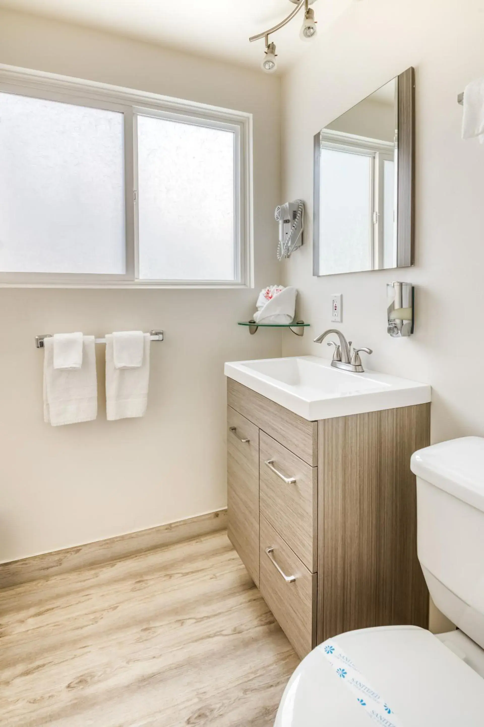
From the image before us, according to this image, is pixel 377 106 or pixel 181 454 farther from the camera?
pixel 181 454

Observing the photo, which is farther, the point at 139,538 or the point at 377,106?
the point at 139,538

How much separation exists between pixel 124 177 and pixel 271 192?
75cm

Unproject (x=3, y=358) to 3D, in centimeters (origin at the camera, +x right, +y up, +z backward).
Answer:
(-100, 2, -163)

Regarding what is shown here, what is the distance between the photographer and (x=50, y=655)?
1363 mm

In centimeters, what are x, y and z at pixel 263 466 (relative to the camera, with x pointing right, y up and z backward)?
(8, -37, -141)

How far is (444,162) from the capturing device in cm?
116

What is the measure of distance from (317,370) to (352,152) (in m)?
0.88

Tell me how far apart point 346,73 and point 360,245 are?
70cm

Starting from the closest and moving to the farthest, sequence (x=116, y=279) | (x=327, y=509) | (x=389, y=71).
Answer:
(x=327, y=509) < (x=389, y=71) < (x=116, y=279)

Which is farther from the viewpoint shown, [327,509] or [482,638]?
[327,509]

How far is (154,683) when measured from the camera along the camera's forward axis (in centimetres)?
124

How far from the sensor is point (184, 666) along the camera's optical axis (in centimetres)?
130

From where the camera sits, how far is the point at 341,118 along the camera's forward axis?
1.58 m

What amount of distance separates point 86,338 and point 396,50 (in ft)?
5.11

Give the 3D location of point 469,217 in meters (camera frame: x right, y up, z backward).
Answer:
(0.63, 0.41, -1.09)

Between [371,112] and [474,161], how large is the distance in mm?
526

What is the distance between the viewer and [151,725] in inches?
43.7

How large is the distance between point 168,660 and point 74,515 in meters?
0.77

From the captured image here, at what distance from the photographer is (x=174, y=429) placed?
1.97m

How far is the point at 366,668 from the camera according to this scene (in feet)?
2.53

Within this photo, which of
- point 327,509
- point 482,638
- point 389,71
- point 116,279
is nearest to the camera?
point 482,638

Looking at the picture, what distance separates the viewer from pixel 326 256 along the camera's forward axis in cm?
173
